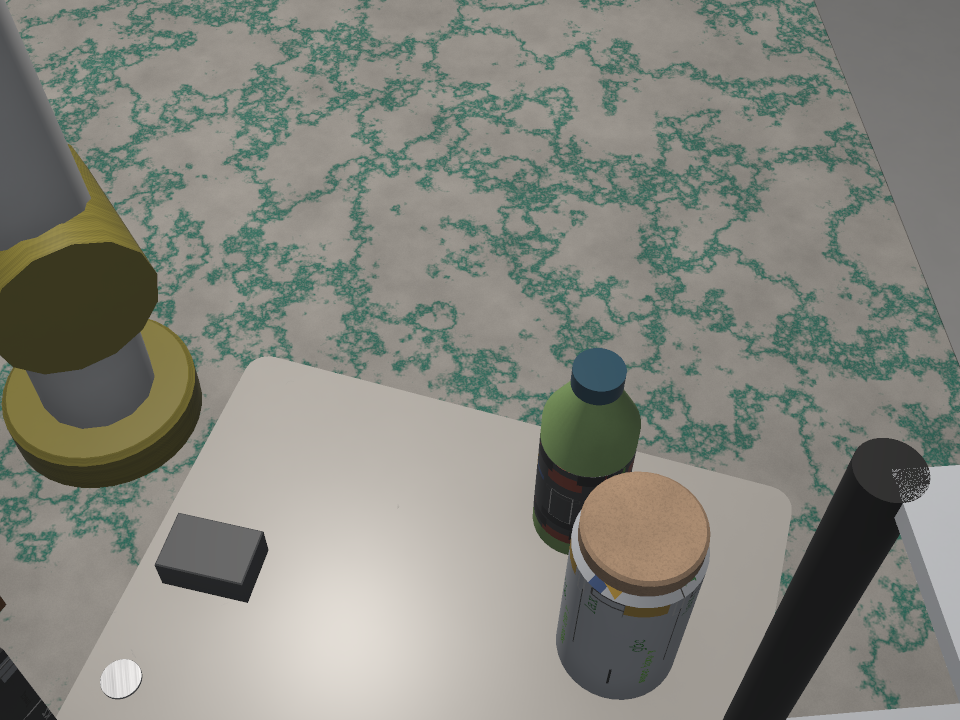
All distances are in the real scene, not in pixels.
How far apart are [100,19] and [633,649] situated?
79.3cm

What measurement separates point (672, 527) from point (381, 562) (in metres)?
0.23

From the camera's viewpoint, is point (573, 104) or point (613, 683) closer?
point (613, 683)

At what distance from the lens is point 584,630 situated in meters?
0.63

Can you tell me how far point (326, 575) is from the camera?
0.73m

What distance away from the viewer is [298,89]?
1.03m

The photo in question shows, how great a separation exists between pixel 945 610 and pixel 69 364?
531mm

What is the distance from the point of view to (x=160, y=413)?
76.9 centimetres

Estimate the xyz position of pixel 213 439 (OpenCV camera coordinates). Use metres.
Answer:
(-0.183, 0.055, 0.796)

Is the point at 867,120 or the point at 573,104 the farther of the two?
the point at 867,120

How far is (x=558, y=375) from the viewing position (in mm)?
836

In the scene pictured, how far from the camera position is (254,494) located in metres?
0.77

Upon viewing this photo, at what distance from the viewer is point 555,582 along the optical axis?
28.87 inches

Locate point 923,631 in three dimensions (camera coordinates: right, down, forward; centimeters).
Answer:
(27.6, 16.9, 71.9)

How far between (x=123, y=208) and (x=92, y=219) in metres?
0.30

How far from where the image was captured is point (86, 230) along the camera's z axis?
633 millimetres

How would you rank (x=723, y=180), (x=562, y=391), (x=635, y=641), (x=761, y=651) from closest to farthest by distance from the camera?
(x=761, y=651)
(x=635, y=641)
(x=562, y=391)
(x=723, y=180)
